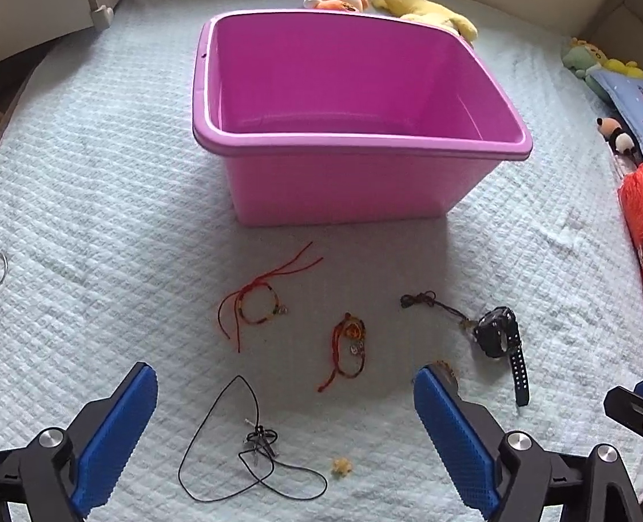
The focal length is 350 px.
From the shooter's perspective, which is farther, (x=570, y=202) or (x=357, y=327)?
(x=570, y=202)

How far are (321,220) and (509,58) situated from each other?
0.830 meters

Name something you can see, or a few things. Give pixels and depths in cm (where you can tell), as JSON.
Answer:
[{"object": "purple plastic tub", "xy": [361, 135], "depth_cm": 28.3}, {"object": "red charm bracelet", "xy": [349, 346]}, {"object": "red cord bracelet", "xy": [254, 303]}, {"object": "small yellow flower charm", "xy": [342, 466], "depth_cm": 33.9}, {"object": "black cord necklace", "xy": [254, 447]}, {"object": "black watch", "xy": [500, 337], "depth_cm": 38.9}]

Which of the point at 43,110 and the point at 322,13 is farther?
the point at 43,110

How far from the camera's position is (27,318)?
34.0 centimetres

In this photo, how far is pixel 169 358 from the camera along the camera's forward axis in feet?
1.179

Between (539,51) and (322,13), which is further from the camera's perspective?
(539,51)

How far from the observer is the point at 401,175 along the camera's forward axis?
13.97 inches

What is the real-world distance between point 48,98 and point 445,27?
0.828 metres

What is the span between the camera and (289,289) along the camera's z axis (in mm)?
416

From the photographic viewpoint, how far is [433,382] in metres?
0.105

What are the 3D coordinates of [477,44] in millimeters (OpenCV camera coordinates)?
(450, -599, 773)

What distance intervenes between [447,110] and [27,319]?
668 mm

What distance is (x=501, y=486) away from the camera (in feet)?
0.200

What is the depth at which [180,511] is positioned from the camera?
11.32 inches

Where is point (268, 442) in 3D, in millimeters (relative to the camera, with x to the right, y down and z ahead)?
(-54, 196, 341)

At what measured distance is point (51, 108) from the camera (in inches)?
18.73

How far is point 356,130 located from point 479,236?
0.253 metres
